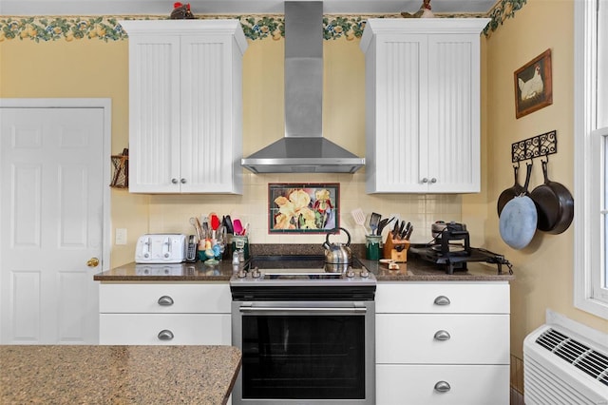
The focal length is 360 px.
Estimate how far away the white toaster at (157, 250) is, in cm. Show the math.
Edges: (135, 248), (186, 248)
Actual size ≈ 33.9 cm
Size in the image = 186 - 135 = 51 px
Distance = focal length × actual size / size in the image = 360 × 33.9 / 51 = 239.3 cm
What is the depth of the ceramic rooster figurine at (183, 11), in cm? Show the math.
Edges: (169, 16), (194, 16)
Actual size ≈ 17.1 cm
Size in the image = 194 - 169 = 25 px
Distance = focal length × actual size / size in the image = 360 × 17.1 / 25 = 246.2 cm
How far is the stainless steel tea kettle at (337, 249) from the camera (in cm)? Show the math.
Edges: (340, 226), (340, 264)
Actual size ≈ 23.4 cm
Size in the image = 264 - 226 = 38 px
Distance = focal length × actual size / size in the image = 360 × 23.4 / 38 = 221.7 cm
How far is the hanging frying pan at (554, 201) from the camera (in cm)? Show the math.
Edges: (543, 160), (560, 234)
Actual size ≈ 38.9 cm
Size in the image = √((560 - 543)² + (234 - 160)²) = 76 px
Distance = focal length × actual size / size in the image = 360 × 38.9 / 76 = 184.3 cm
